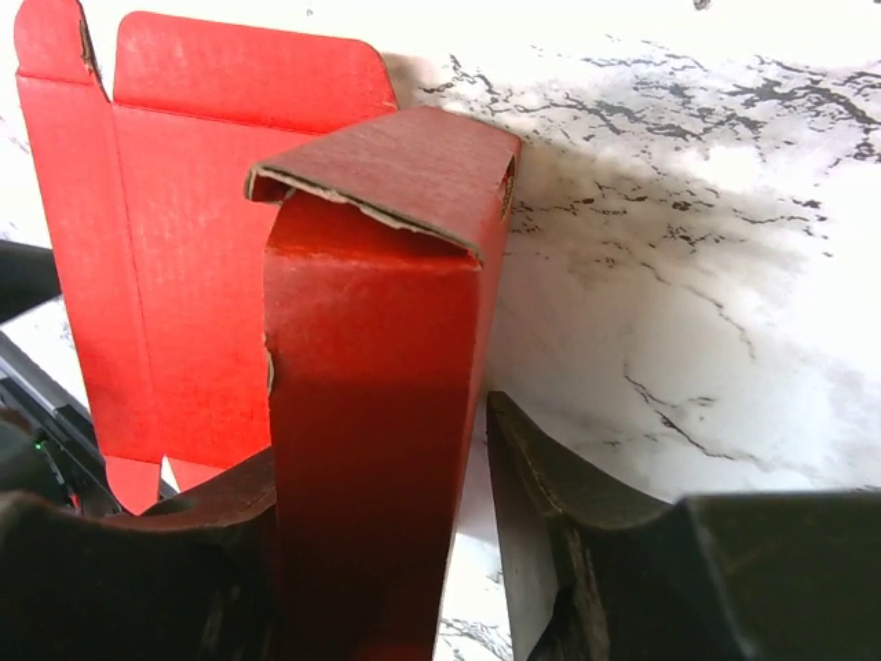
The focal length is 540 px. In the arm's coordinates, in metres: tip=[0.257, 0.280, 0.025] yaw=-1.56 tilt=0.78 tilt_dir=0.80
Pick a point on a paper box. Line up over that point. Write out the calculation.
Paper box: at (359, 415)
Spot straight below the gripper: (451, 385)
Error right in the image ≈ 0.037 m, after correcting for the viewing angle (in raw pixels, the point is left of the landing spot)
Error up in the image ≈ 0.037 m, after correcting for the viewing angle (in raw pixels, the point is below the landing spot)
Image right, in the arm's axes = (cos(yaw), sin(yaw)) = (cos(-1.56), sin(-1.56)) = (0.011, -1.000)
Image up, in the arm's axes = (-sin(yaw), cos(yaw)) = (1.000, 0.011)
Move = error right × image right + error up × image up = 0.037 × (0.011, -1.000) + 0.037 × (1.000, 0.011) = (0.037, -0.037) m
Target = tip + move = (0.257, 0.280) + (0.037, -0.037) = (0.294, 0.243) m
Distance to move = √(0.037² + (-0.037)²) = 0.052 m
Lined up before the move (within 0.02 m)? 0.052 ≥ 0.02, so no
